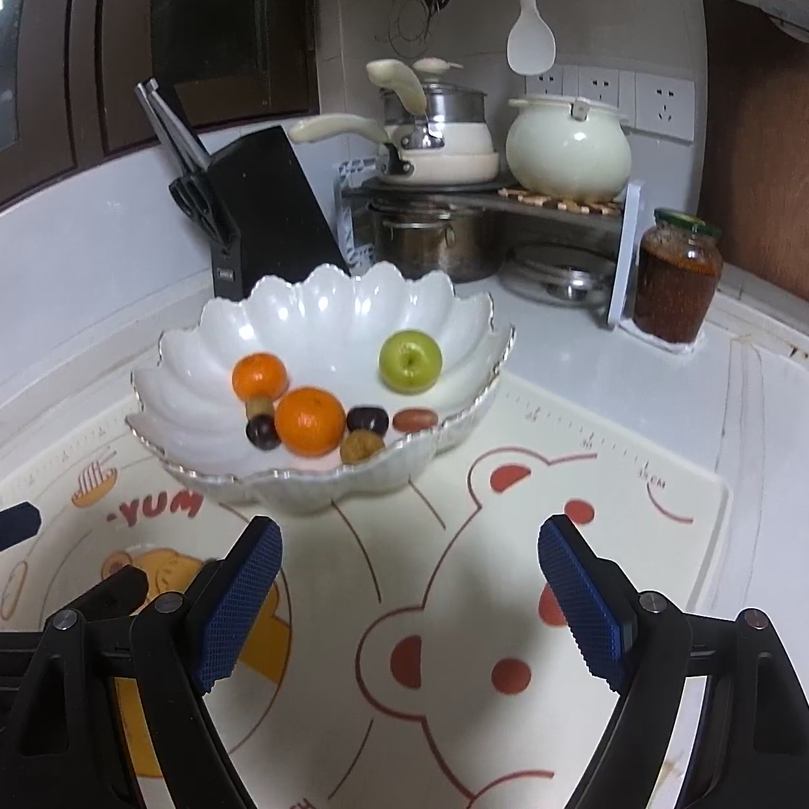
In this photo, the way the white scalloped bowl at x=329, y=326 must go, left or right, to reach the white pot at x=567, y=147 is right.
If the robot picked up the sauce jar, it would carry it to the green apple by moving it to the left in the frame.
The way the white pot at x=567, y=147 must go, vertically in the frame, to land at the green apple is down.
